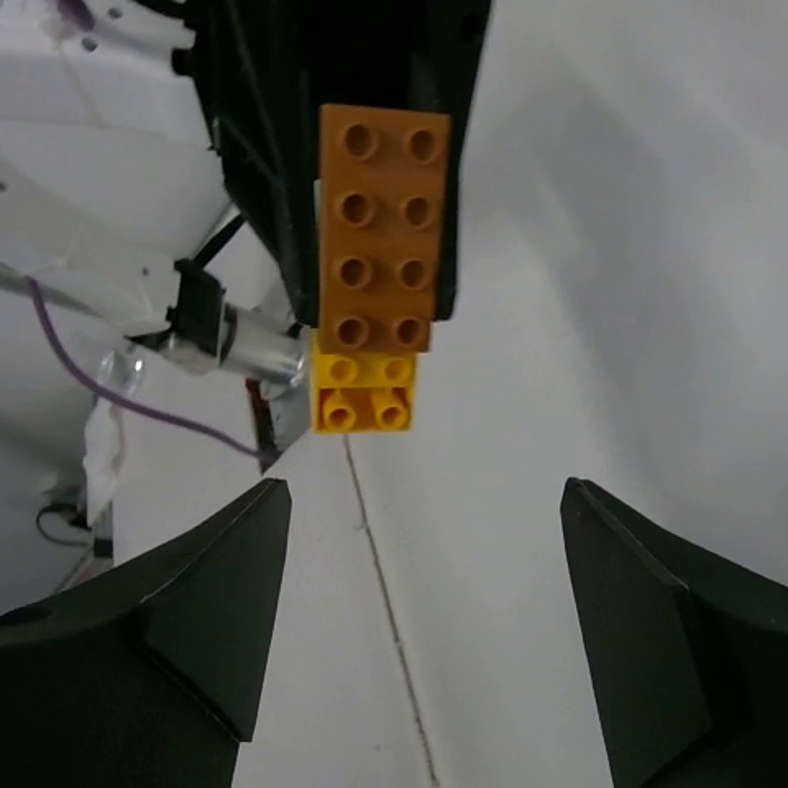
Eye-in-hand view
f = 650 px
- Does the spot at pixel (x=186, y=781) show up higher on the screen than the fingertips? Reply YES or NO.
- NO
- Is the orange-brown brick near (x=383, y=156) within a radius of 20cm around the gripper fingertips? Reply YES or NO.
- YES
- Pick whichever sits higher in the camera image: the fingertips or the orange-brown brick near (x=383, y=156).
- the orange-brown brick near (x=383, y=156)
